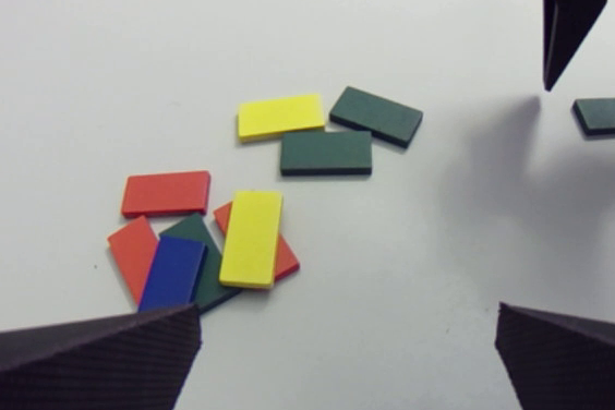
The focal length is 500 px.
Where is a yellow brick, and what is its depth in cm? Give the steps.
Pixel: (281, 115)
Endpoints: (238, 123), (322, 109)
Size in pixels = sqrt((322 - 238)**2 + (123 - 109)**2) = 85 px
Physical size ~ 4.2 cm
Distance = focal length * physical size / size in pixels = 500 * 4.2 / 85 = 24.7 cm
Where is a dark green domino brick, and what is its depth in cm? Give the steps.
Pixel: (363, 112)
Endpoints: (337, 102), (416, 131)
Size in pixels = sqrt((416 - 337)**2 + (131 - 102)**2) = 84 px
Physical size ~ 4.1 cm
Distance = focal length * physical size / size in pixels = 500 * 4.1 / 84 = 24.4 cm
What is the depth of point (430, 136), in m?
0.24
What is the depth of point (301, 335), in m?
0.19
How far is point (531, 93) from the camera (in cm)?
25.3
